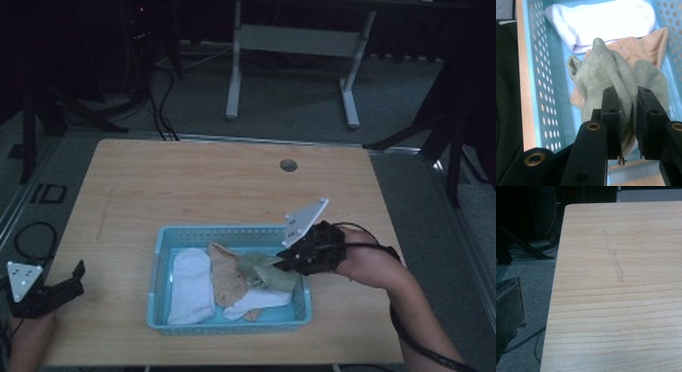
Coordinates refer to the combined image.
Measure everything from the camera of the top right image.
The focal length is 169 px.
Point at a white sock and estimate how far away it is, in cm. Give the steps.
Position in the image: (601, 19)
Endpoints: (556, 29), (655, 23)
Span in the image = sqrt((655 - 556)**2 + (29 - 23)**2) = 99 px
True span ~ 16.6 cm
Distance from the camera = focal length * true span / span in the image = 169 * 16.6 / 99 = 28.3 cm
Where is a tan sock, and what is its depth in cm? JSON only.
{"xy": [647, 48], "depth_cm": 27.4}
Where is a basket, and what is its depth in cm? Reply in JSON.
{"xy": [536, 89], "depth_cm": 18.2}
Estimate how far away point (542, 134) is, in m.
0.173
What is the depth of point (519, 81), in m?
0.282
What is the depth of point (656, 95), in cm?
22.8
